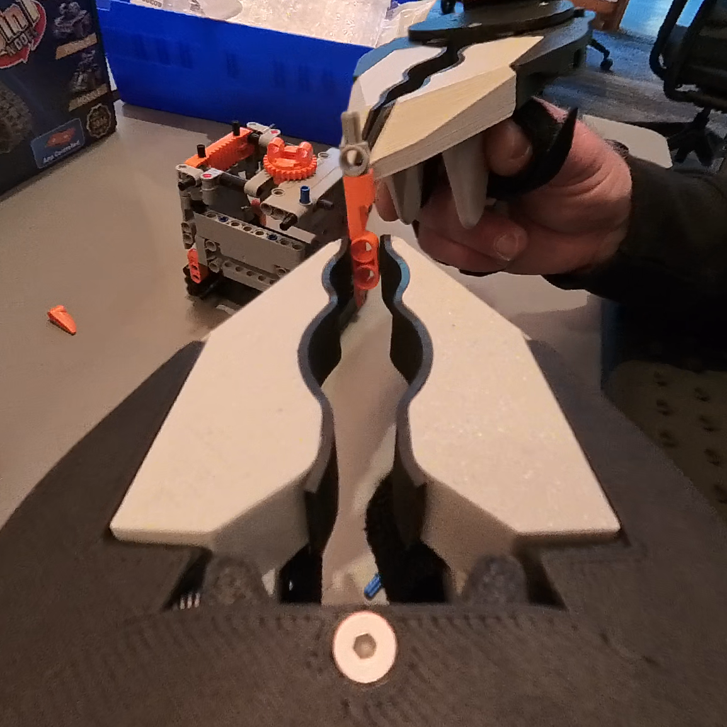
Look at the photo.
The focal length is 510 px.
Find the distance between the point at [244, 182] and the camera. The depth of the point at [244, 182] is 26.3 cm.
How far away does the point at [621, 63] sit from the point where this was shot? From where the picture was taken, the point at [621, 63] is about 287.1 cm away.
Determine whether the point at [348, 30] or the point at [180, 443] is closer to the camera. Of the point at [348, 30] and the point at [180, 443], the one in front from the camera's view is the point at [180, 443].
When you look at this photo, can you tell me which of the two, the point at [508, 384] or the point at [613, 104], is positioned farther away from the camera that took it? Comparing the point at [508, 384] with the point at [613, 104], the object at greater depth is the point at [613, 104].
Range to the point at [236, 508]? The range from the camera to the point at [236, 508] is 6.9 cm.
What is the Euclidean distance between the point at [244, 182] and the point at [508, 384]? The direct distance between the point at [244, 182] and the point at [508, 384] works out to 22.3 cm.
How long would a straight line from the point at [180, 443] to the point at [621, 63] be? The direct distance between the point at [180, 443] and the point at [621, 63] works out to 372.9 cm.
